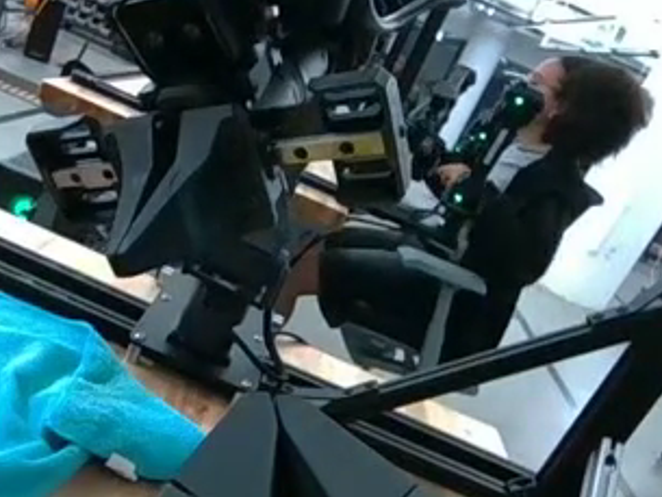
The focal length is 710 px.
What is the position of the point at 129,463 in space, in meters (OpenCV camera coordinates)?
(-0.140, 0.149, 0.464)

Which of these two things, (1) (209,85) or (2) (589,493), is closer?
(1) (209,85)

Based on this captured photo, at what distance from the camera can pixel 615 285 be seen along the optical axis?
5.097 meters

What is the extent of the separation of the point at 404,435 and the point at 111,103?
1.287 meters

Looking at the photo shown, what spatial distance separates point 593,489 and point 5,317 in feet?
1.761

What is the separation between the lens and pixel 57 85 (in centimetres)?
163.1

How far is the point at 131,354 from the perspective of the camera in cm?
62.5

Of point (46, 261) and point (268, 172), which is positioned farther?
point (46, 261)

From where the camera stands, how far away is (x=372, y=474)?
7.6cm

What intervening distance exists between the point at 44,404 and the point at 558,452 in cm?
46.9

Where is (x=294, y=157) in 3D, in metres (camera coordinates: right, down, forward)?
(-0.019, -0.043, 0.342)

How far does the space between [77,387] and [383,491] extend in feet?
1.591

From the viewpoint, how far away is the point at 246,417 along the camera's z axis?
9.1cm

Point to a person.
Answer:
[543, 172]

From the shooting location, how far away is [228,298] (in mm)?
644

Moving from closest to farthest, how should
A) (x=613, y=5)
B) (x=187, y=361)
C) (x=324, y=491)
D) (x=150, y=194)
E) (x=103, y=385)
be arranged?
(x=324, y=491)
(x=150, y=194)
(x=103, y=385)
(x=187, y=361)
(x=613, y=5)

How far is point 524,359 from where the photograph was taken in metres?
0.639

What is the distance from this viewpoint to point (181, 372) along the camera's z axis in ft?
2.096
